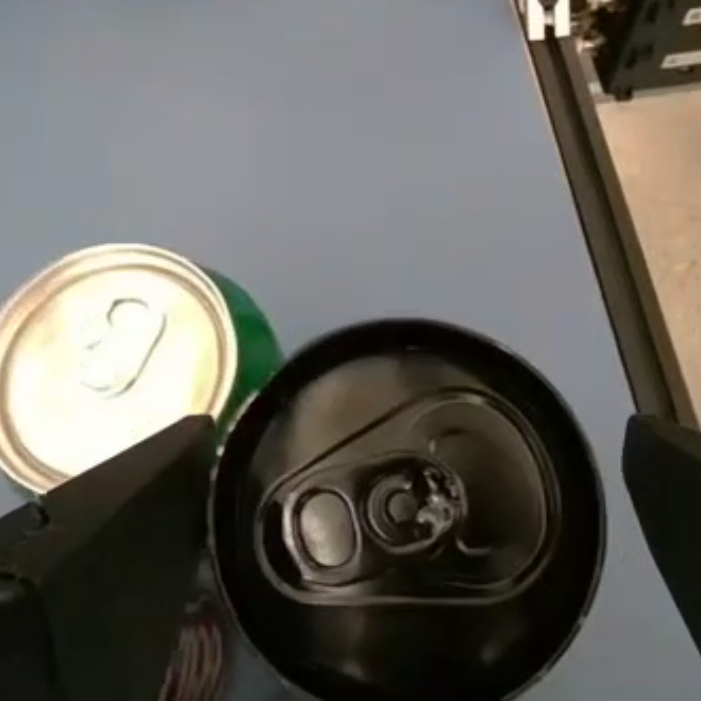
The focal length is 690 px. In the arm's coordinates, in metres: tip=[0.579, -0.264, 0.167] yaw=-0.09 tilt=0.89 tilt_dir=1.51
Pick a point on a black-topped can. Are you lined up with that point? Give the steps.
Black-topped can: pixel (405, 511)
Spot straight below the gripper: (420, 446)
Error right in the picture ≈ -0.003 m
Error up in the picture ≈ -0.012 m
Picture right, in the arm's axes = (cos(yaw), sin(yaw)) = (cos(-0.09), sin(-0.09)) = (0.996, -0.090)
Picture up, in the arm's axes = (-sin(yaw), cos(yaw)) = (0.090, 0.996)
Move = error right · picture right + error up · picture up = -0.003 · (0.996, -0.090) + (-0.012) · (0.090, 0.996) = (-0.004, -0.012) m
New position = tip + move = (0.579, -0.264) + (-0.004, -0.012) = (0.575, -0.276) m
Distance to move = √((-0.004)² + (-0.012)²) = 0.013 m
Lined up (within 0.02 m)? 0.013 < 0.02, so yes
